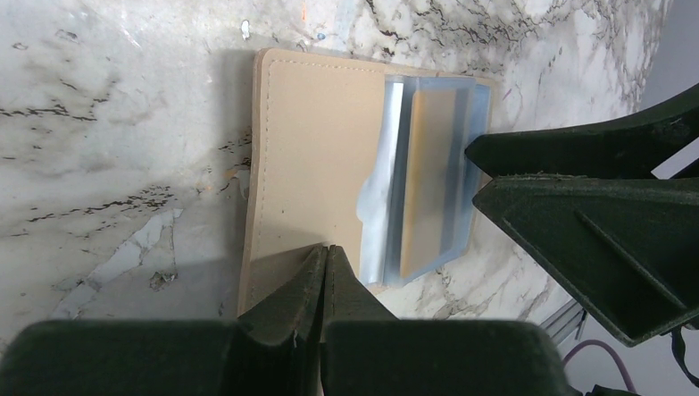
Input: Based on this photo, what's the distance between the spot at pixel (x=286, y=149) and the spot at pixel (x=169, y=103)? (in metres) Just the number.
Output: 0.036
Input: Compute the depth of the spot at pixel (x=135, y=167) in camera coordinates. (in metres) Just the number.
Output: 0.097
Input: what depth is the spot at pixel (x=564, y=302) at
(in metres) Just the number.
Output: 0.529
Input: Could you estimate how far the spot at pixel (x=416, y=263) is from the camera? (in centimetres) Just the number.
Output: 19.2
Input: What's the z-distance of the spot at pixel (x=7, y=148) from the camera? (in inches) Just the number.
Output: 3.1
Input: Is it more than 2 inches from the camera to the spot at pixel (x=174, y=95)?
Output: Yes.
